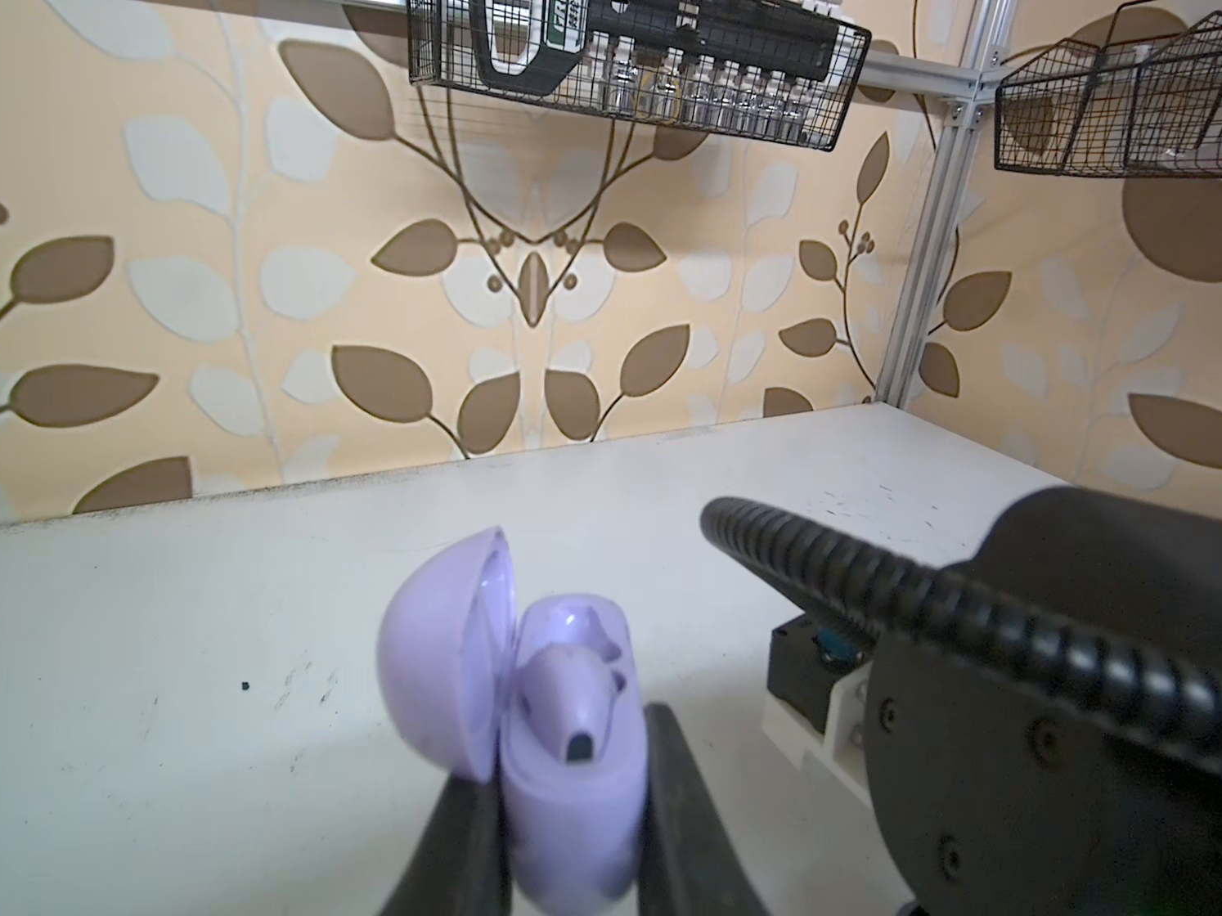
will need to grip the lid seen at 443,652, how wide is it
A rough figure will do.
0.02 m.

